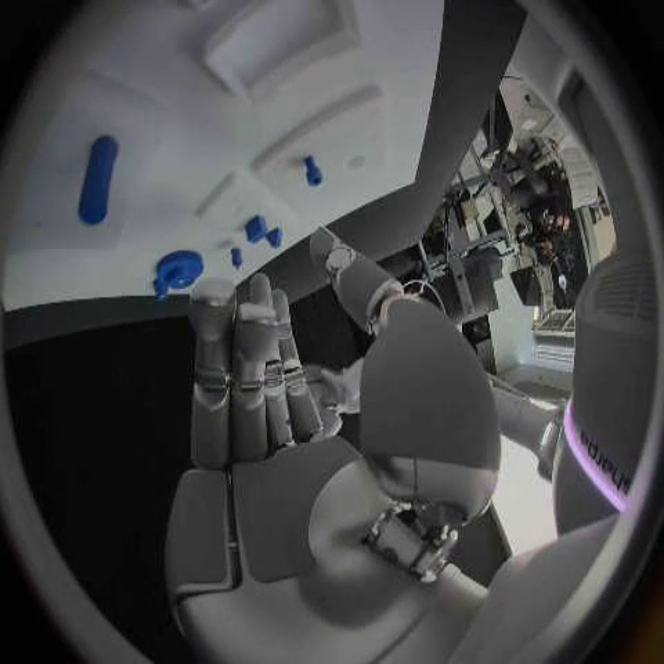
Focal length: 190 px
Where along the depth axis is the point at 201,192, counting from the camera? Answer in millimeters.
approximately 120 millimeters
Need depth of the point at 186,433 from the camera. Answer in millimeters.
approximately 322 millimeters
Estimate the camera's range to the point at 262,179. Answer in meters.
approximately 0.139 meters
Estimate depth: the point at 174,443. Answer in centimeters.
approximately 29.2 centimeters
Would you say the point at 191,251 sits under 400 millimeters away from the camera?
yes
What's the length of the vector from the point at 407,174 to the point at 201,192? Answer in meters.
approximately 0.244 meters
